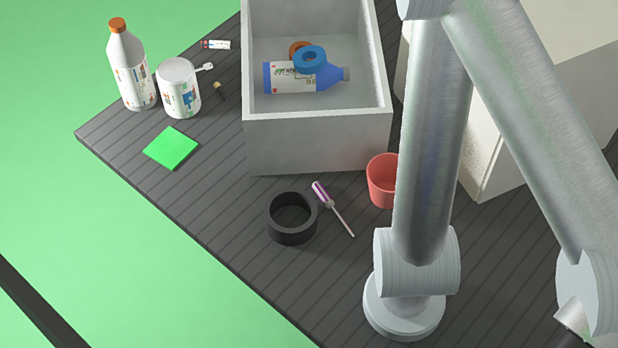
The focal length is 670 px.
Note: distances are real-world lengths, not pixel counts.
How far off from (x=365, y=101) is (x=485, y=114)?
33.5cm

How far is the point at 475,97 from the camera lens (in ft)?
3.645

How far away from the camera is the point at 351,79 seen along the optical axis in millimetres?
1421

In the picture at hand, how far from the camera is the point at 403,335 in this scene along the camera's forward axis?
1076 millimetres

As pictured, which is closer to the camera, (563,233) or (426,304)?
(563,233)

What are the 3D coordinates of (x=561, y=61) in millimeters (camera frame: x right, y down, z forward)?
(366, -163, 974)

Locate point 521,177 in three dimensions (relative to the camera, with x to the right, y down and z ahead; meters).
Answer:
(0.395, 0.006, 1.245)

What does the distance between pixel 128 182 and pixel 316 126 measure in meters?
0.397

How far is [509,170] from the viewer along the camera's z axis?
1193 millimetres

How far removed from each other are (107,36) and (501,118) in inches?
83.36

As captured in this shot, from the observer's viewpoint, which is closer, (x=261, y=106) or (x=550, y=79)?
(x=550, y=79)

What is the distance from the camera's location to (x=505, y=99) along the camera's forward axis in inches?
26.30

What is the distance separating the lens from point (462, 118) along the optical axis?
79.4 cm

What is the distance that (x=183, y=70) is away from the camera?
4.239ft

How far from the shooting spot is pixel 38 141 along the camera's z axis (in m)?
2.238

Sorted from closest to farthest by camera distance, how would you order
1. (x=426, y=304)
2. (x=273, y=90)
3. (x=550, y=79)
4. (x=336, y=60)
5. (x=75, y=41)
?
(x=550, y=79), (x=426, y=304), (x=273, y=90), (x=336, y=60), (x=75, y=41)

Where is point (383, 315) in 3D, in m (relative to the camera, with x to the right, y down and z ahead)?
(0.121, 0.229, 1.091)

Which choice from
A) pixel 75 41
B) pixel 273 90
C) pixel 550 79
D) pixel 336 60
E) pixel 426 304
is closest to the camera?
pixel 550 79

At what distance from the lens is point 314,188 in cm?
125.5

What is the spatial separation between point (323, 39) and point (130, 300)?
37.68 inches

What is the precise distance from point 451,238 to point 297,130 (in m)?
0.352

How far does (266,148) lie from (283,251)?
0.620 feet
